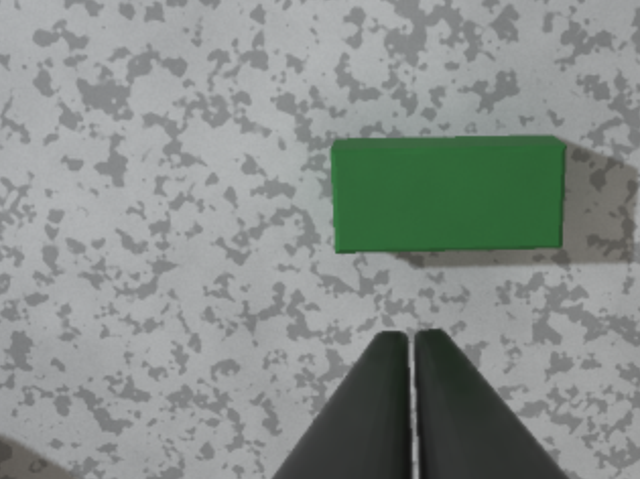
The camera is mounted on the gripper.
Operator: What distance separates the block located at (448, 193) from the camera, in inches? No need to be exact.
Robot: 7 in
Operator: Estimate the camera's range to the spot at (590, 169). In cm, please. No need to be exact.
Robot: 20 cm
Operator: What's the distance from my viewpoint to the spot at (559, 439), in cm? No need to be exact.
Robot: 23 cm
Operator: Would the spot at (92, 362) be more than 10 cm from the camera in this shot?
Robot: yes
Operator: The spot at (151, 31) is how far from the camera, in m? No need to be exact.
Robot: 0.21 m
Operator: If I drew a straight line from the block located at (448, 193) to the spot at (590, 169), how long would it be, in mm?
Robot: 46 mm
